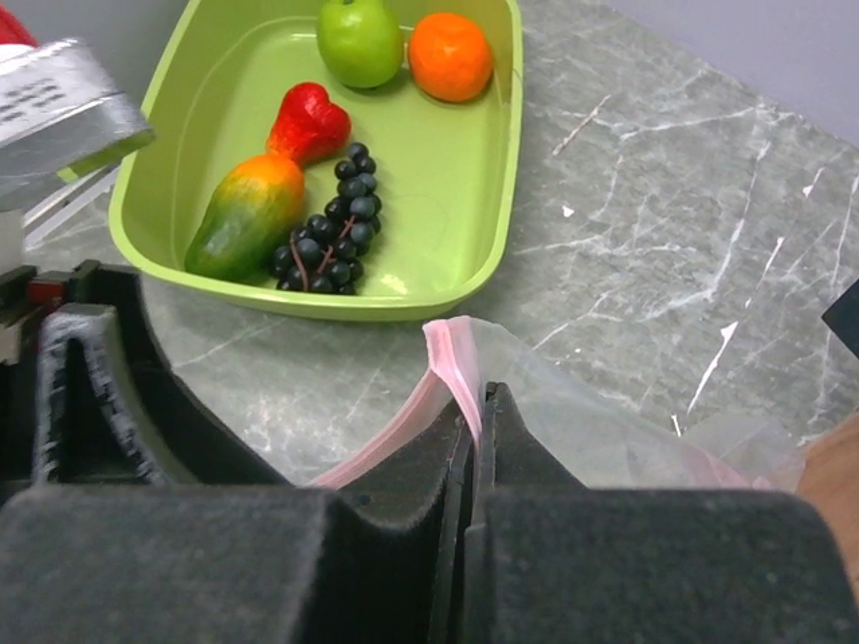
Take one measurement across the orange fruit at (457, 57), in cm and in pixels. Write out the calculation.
Physical size ≈ 7.7 cm
Edge pixels: (408, 57), (491, 57)
Size in the image = 491 - 408 = 83 px
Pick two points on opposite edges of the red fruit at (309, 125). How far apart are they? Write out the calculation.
Physical size ≈ 5.9 cm
Edge pixels: (279, 111), (345, 142)
Size in the image = √((345 - 279)² + (142 - 111)²) = 73 px
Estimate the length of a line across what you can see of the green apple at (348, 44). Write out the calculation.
Physical size ≈ 7.4 cm
Edge pixels: (318, 44), (403, 44)
Size in the image = 403 - 318 = 85 px
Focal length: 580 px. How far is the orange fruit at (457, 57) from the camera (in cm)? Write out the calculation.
Depth = focal length · physical size / size in the image = 580 · 7.7 / 83 = 53.8 cm
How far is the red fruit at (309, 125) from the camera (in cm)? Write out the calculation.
Depth = focal length · physical size / size in the image = 580 · 5.9 / 73 = 46.9 cm
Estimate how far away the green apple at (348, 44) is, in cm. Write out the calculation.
Depth = focal length · physical size / size in the image = 580 · 7.4 / 85 = 50.5 cm
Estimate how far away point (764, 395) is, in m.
0.48
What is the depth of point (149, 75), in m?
0.53
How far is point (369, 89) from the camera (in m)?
0.56
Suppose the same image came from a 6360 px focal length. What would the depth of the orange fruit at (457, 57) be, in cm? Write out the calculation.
Depth = focal length · physical size / size in the image = 6360 · 7.7 / 83 = 590.0 cm
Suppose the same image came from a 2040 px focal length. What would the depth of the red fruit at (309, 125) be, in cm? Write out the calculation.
Depth = focal length · physical size / size in the image = 2040 · 5.9 / 73 = 164.9 cm
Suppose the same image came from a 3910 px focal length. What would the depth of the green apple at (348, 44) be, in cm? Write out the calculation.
Depth = focal length · physical size / size in the image = 3910 · 7.4 / 85 = 340.4 cm
